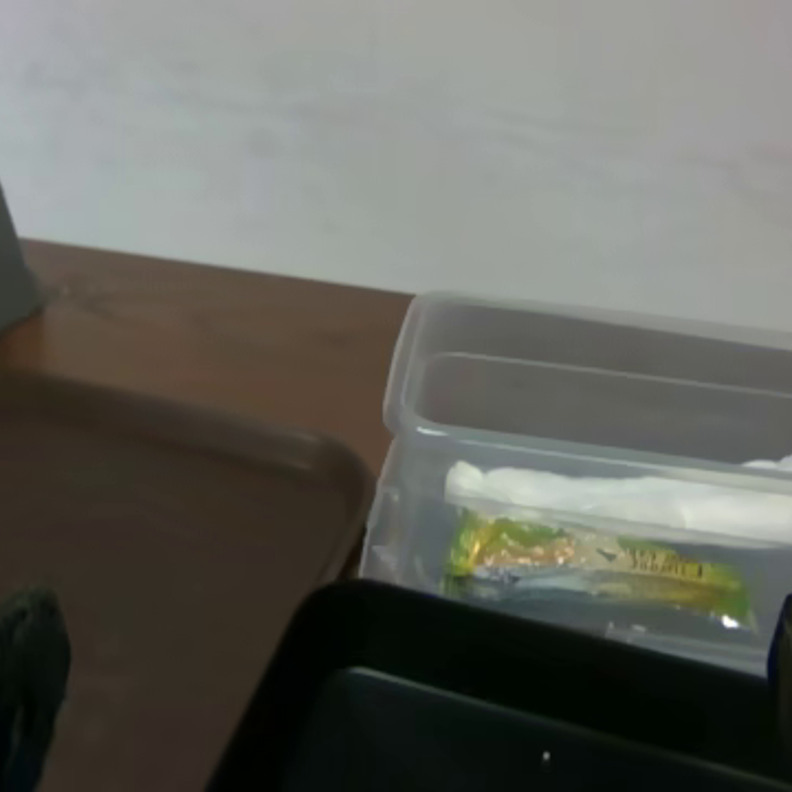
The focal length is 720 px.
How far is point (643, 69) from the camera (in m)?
0.509
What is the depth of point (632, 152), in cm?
53.8
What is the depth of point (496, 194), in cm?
57.1
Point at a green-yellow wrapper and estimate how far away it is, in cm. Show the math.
Location: (520, 559)
Endpoints: (452, 551), (747, 588)
Size in pixels = sqrt((747 - 452)^2 + (588 - 551)^2) = 297 px
Real size: about 13.4 cm
Depth = focal length * real size / size in pixels = 720 * 13.4 / 297 = 32.5 cm
